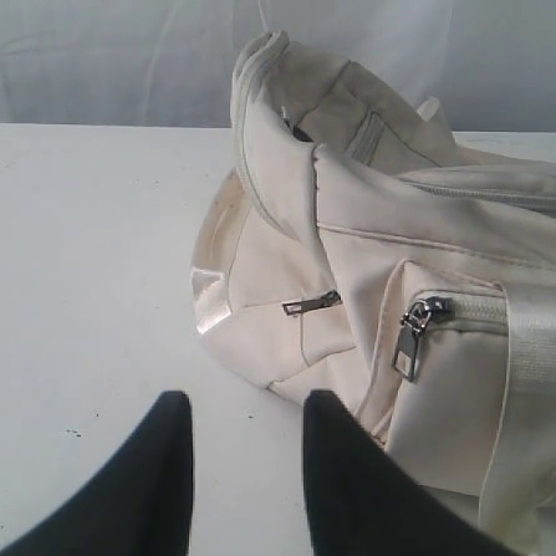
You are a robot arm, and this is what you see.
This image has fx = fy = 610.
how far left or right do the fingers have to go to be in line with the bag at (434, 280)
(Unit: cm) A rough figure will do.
Right by 7 centimetres.

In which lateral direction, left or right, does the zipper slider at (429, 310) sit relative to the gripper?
Right.

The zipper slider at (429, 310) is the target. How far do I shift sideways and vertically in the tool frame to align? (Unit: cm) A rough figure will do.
Right by 7 centimetres / down by 2 centimetres.

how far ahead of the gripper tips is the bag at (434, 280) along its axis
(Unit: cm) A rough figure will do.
Approximately 12 centimetres.

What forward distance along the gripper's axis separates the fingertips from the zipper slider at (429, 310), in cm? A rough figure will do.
Approximately 11 centimetres.

